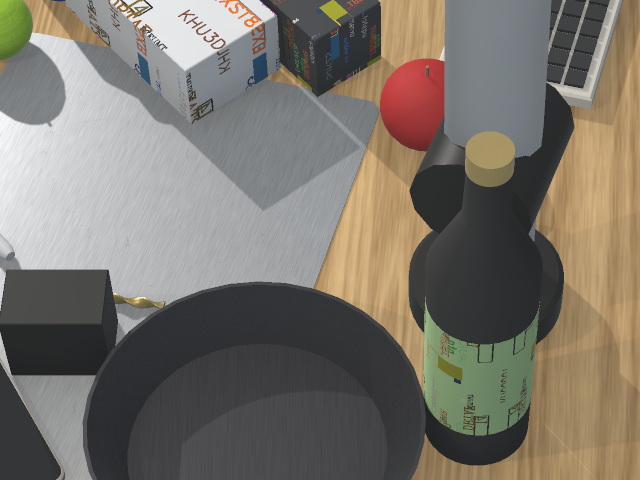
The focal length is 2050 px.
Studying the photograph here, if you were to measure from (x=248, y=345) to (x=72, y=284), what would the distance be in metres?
0.139

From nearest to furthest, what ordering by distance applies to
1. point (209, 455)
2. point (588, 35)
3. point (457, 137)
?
point (457, 137)
point (209, 455)
point (588, 35)

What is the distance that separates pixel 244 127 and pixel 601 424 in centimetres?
39.1

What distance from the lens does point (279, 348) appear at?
4.968 feet

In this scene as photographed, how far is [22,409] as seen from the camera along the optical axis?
148.3 cm

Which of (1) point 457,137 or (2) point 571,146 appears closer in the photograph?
(1) point 457,137

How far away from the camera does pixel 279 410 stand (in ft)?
4.857

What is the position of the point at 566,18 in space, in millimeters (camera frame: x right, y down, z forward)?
(204, -184, 1696)

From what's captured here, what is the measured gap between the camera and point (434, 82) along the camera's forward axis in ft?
5.211

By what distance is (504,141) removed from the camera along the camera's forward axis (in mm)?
1243

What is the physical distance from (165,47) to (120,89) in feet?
0.260

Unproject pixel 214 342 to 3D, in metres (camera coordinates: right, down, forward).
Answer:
(-0.078, 0.076, 1.512)

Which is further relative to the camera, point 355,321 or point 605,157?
point 605,157

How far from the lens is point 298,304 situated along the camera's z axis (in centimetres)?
150.1

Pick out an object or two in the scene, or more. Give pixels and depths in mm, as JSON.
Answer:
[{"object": "bottle", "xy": [481, 316], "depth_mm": 1310}]

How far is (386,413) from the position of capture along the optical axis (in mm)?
1469

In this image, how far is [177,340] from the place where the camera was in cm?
149.9

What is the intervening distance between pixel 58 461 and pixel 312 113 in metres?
0.377
